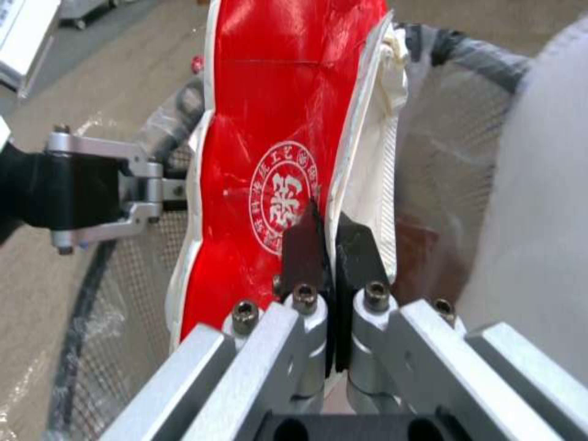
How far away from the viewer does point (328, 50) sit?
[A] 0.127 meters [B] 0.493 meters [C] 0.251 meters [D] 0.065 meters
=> [A] 0.127 meters
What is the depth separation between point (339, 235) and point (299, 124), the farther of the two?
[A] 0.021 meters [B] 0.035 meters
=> [B] 0.035 meters
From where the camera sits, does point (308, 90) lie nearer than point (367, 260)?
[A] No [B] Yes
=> [A] No
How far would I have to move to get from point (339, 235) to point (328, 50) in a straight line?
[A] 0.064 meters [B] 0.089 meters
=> [A] 0.064 meters
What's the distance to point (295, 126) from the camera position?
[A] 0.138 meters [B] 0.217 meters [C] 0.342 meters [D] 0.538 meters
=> [A] 0.138 meters
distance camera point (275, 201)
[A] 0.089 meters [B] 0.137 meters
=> [B] 0.137 meters
